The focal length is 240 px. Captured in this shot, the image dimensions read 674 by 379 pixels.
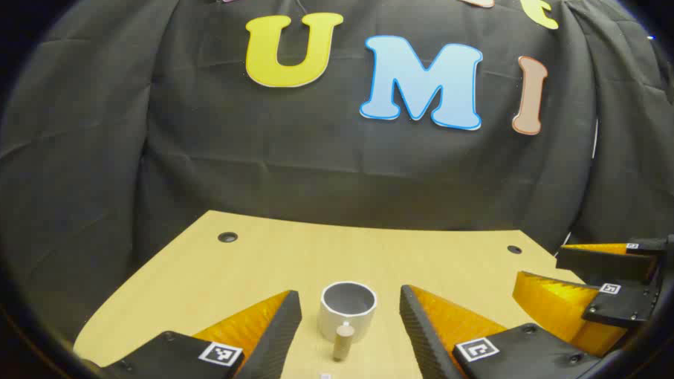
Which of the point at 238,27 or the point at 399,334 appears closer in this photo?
the point at 399,334

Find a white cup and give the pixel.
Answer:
(348, 310)

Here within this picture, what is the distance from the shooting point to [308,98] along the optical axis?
2.354ft

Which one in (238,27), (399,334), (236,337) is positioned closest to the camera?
(236,337)

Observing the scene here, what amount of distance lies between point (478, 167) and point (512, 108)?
0.974 ft

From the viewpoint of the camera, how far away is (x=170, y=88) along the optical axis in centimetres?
72.8

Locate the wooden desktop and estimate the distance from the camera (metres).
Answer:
[252, 259], 0.564 metres

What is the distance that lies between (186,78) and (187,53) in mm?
140

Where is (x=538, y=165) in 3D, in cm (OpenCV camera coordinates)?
(77.1, -10.2, 66.5)

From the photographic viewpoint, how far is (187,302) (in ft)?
1.195

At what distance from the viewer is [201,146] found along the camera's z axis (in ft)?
2.570

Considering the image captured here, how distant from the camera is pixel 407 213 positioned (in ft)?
2.592

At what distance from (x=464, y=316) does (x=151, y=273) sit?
2.075ft

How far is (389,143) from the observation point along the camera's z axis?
0.734m

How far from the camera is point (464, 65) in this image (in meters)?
0.630

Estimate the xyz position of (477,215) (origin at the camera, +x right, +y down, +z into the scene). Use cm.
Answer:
(52.2, 11.4, 77.1)

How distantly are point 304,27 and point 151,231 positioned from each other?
1.215 meters

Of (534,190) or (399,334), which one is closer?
(399,334)

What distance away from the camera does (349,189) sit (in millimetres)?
783
